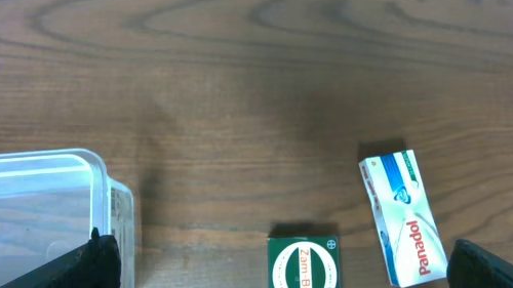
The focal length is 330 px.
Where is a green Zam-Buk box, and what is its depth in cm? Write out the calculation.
Position in the image: (303, 256)
Endpoints: (269, 276), (338, 273)
Apparent size = √((338 - 269)² + (276 - 273)²) = 69 px
True size ≈ 6.1 cm
Distance from the camera = focal length × true size / apparent size = 330 × 6.1 / 69 = 29.2 cm
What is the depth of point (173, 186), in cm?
32.2
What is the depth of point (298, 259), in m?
0.29
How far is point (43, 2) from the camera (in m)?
0.36
